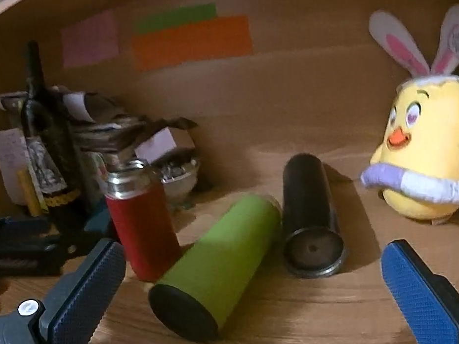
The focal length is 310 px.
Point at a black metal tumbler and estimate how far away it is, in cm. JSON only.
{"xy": [313, 249], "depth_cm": 28.8}
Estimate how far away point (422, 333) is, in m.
0.07
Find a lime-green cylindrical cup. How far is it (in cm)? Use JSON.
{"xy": [196, 296], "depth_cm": 20.7}
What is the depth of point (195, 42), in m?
0.46
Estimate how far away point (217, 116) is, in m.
0.50
